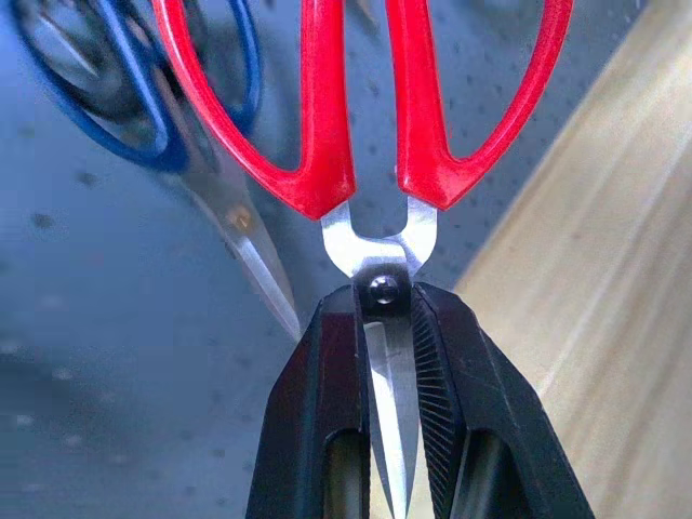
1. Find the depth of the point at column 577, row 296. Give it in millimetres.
About 270 mm
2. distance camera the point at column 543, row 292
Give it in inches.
About 11.3 in
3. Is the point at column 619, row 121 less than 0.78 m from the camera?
Yes
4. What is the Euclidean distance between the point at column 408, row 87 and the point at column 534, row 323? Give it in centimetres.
About 23.1 cm
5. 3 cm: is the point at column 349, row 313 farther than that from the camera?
Yes
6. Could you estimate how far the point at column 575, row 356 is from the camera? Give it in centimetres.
About 24.8 cm
